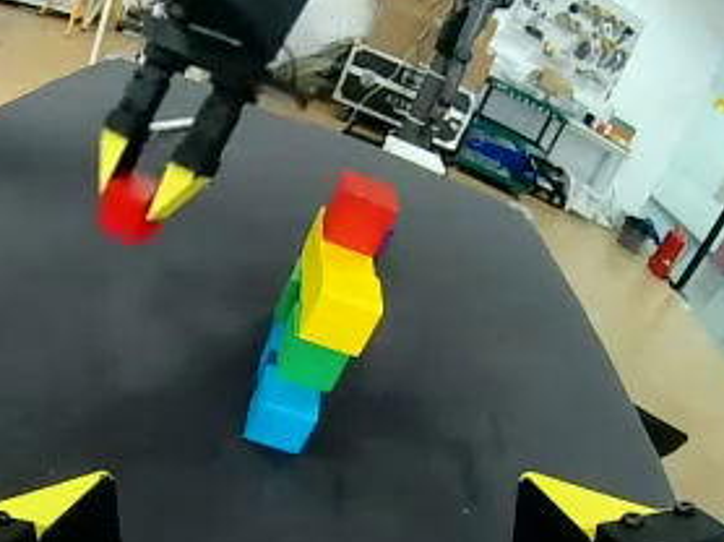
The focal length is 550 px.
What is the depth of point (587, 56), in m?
4.018
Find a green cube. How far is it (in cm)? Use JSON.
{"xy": [311, 366], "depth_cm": 26.8}
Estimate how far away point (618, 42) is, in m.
3.921
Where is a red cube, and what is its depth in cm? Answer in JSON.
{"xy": [363, 204], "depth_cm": 27.8}
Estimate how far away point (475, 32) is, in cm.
236.7
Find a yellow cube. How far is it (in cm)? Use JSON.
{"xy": [339, 313], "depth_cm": 25.0}
